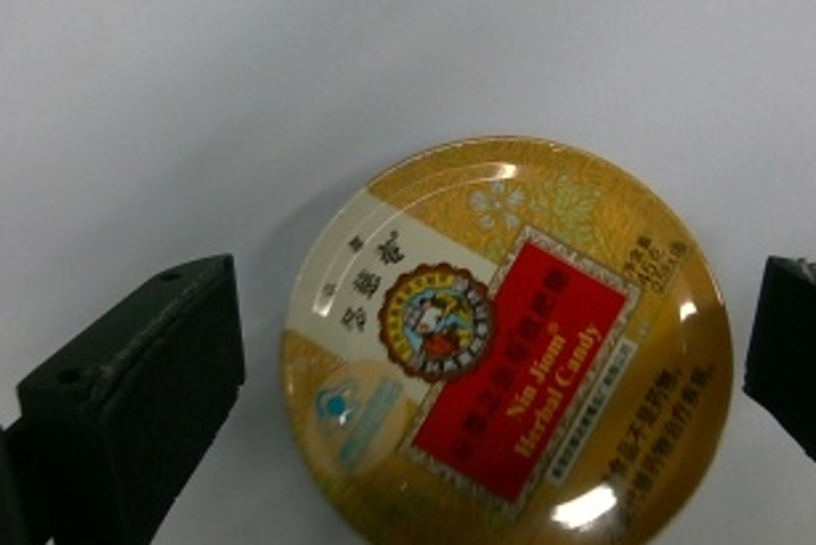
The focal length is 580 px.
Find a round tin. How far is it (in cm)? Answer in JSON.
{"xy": [509, 354], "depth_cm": 8.5}
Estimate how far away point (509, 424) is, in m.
0.085
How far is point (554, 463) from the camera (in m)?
0.085
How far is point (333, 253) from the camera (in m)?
0.086
